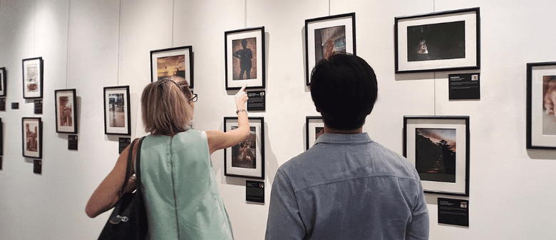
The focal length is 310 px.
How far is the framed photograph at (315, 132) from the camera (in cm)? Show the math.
Edge pixels: (307, 116), (307, 150)
Real span ≈ 22.9 cm
Span in the image = 150 − 116 = 34 px
Distance from the camera = focal length × real span / span in the image = 310 × 22.9 / 34 = 208.8 cm
